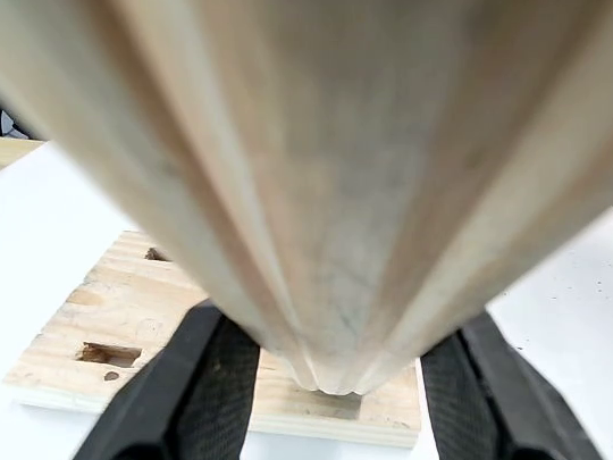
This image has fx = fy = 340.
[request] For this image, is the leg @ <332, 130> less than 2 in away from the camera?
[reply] Yes.
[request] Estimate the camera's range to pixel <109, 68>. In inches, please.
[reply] 1.5
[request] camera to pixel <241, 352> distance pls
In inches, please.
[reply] 2.9
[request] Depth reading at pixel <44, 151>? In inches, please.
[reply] 16.9
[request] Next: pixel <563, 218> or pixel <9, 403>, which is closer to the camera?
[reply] pixel <563, 218>
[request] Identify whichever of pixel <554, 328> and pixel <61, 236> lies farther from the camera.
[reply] pixel <61, 236>
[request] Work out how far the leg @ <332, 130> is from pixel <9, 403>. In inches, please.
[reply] 10.6
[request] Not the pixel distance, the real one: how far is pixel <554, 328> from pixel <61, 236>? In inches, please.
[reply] 16.4
